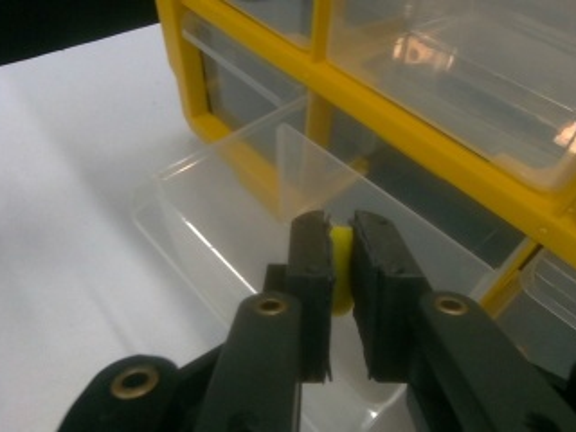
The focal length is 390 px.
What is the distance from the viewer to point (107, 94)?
37.0 cm

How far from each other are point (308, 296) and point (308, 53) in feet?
0.495

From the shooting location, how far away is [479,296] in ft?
0.442

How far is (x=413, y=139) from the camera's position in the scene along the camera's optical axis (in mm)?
157

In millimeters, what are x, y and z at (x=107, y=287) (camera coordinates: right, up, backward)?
(-109, -43, -240)

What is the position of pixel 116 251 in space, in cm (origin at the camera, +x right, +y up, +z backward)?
(-11.1, -2.3, -25.8)

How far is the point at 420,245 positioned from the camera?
15.7 cm

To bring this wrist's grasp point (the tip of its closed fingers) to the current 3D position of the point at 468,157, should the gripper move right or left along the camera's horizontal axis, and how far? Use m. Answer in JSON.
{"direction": "right", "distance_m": 0.055}

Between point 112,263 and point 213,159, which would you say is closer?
point 213,159

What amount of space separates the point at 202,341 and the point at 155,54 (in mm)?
325

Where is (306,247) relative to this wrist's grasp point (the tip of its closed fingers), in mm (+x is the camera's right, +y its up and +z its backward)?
(-9, 0, 28)

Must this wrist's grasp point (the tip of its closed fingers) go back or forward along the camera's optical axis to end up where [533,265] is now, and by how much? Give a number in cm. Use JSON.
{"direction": "forward", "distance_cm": 2.4}

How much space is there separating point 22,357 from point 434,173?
23.0 centimetres

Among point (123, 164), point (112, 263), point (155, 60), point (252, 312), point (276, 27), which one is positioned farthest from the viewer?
point (155, 60)

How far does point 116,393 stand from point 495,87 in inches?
5.52

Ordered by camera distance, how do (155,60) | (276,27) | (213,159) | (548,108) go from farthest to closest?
1. (155,60)
2. (276,27)
3. (213,159)
4. (548,108)

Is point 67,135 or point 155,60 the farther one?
point 155,60

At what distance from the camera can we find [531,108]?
0.125 metres

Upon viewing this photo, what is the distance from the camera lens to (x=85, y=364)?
0.690 ft

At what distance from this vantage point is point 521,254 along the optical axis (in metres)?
0.139

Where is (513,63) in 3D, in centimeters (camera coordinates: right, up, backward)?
(7.4, 5.0, -12.4)

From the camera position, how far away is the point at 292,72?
0.197 m

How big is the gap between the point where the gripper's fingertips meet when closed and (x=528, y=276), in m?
0.079

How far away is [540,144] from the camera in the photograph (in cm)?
12.7

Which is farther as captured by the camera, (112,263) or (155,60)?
(155,60)

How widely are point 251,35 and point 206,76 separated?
9.5 cm

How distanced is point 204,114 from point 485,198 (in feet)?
0.774
